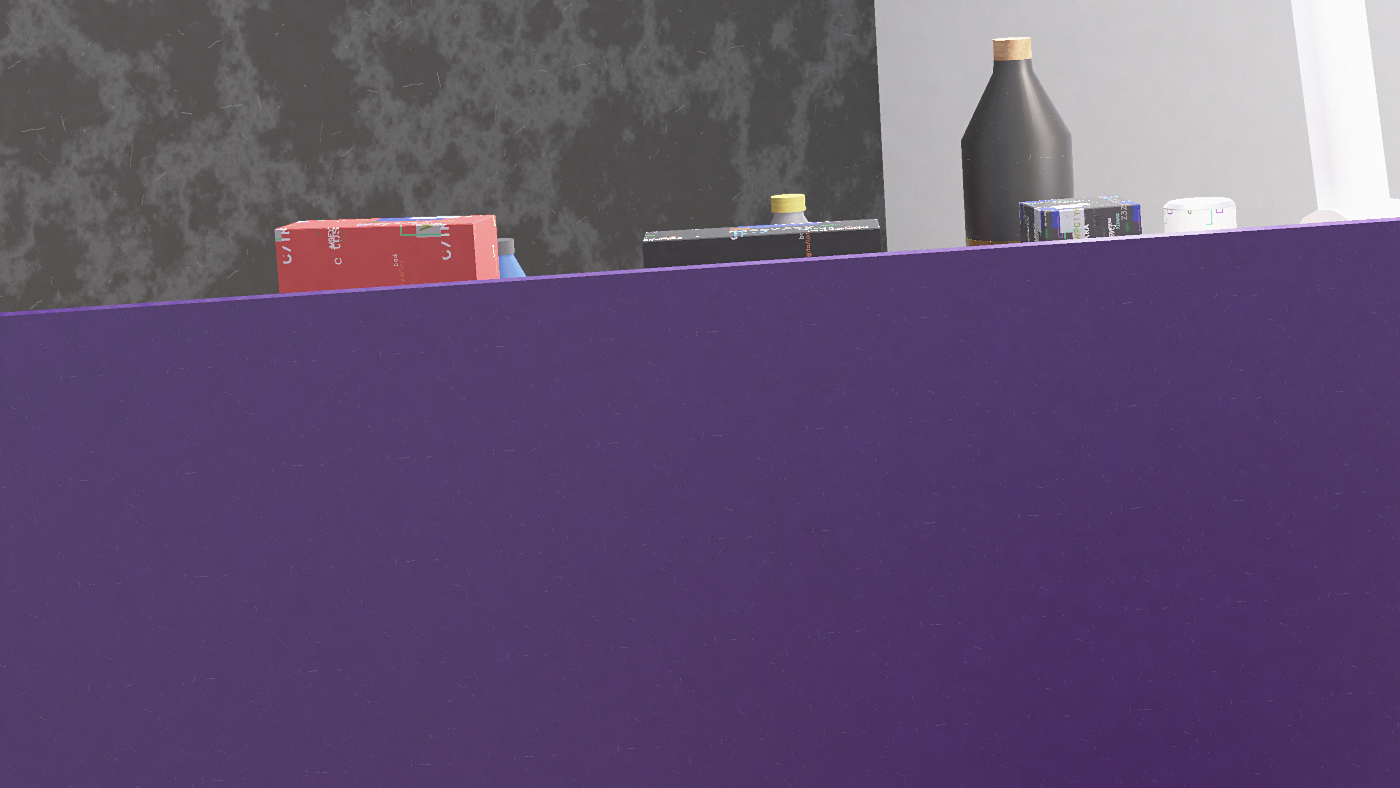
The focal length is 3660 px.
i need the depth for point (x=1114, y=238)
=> 2.51 metres
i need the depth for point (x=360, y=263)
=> 2.86 metres
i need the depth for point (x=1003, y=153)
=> 2.87 metres
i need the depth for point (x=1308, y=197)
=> 6.24 metres
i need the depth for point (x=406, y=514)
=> 2.49 metres
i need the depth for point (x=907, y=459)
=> 2.51 metres
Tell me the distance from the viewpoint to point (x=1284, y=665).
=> 2.55 metres
